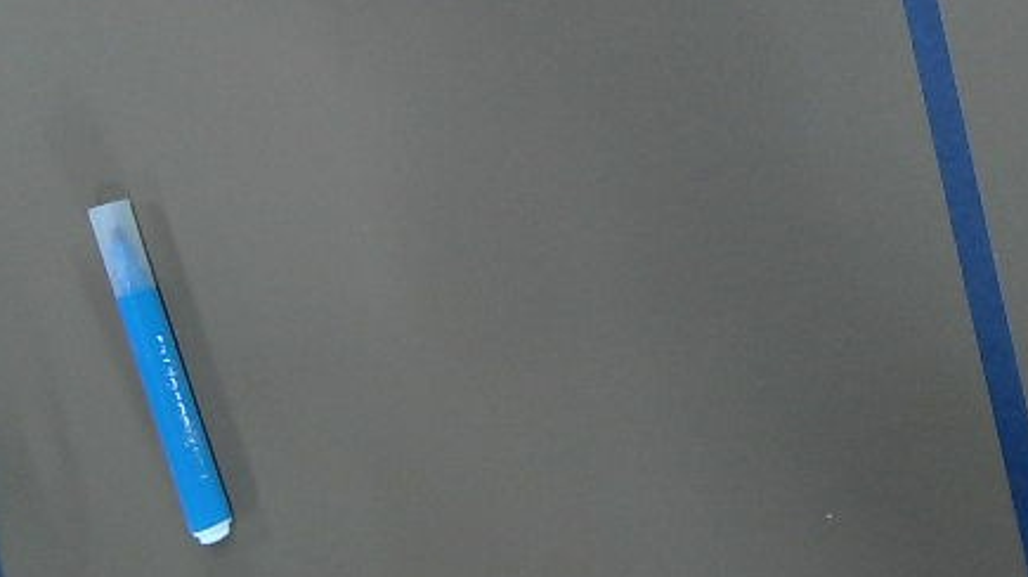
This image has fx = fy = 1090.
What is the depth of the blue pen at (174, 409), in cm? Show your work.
True size ~ 13.2 cm
Endpoints: (110, 204), (216, 540)
Size in the image = sqrt((216 - 110)**2 + (540 - 204)**2) = 352 px
Distance from the camera = focal length * true size / size in the image = 1090 * 13.2 / 352 = 40.9 cm
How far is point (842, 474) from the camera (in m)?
0.35
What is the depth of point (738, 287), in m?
0.36
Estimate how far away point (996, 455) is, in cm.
34.2
